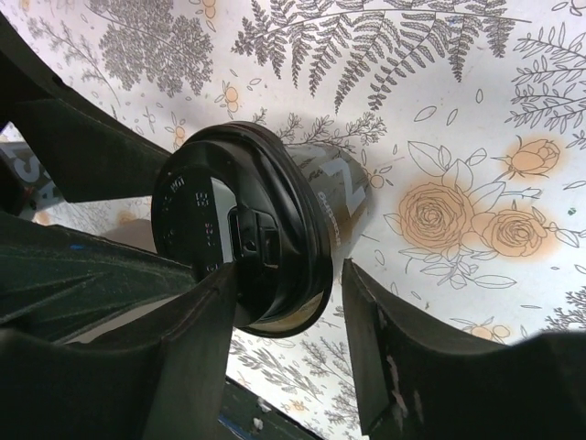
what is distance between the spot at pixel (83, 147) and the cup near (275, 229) 11.4 centimeters
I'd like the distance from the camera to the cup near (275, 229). 13.1 centimeters
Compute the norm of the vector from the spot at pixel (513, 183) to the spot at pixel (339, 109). 10.1 centimeters
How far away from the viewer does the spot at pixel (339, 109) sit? 21.1 centimeters
